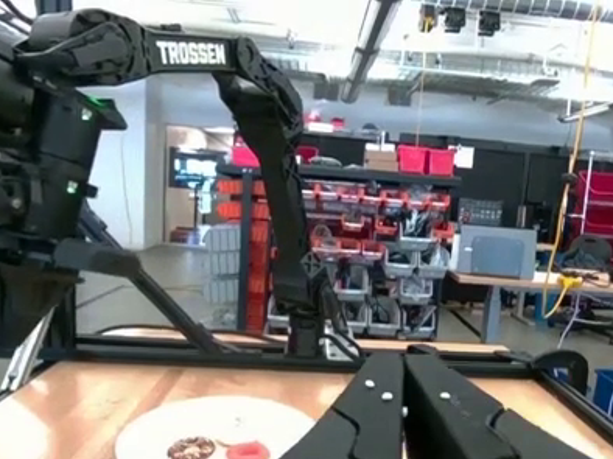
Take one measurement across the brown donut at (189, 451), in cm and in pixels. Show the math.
Physical size ≈ 4.5 cm
Edge pixels: (168, 449), (215, 449)
Size in the image = 215 − 168 = 47 px
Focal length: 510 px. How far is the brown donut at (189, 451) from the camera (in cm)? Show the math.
Distance from the camera = focal length × physical size / size in the image = 510 × 4.5 / 47 = 48.8 cm
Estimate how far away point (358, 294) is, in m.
2.354
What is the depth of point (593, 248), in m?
2.816
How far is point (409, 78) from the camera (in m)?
5.004
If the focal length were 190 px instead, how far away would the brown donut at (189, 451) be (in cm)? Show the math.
Distance from the camera = focal length × physical size / size in the image = 190 × 4.5 / 47 = 18.2 cm
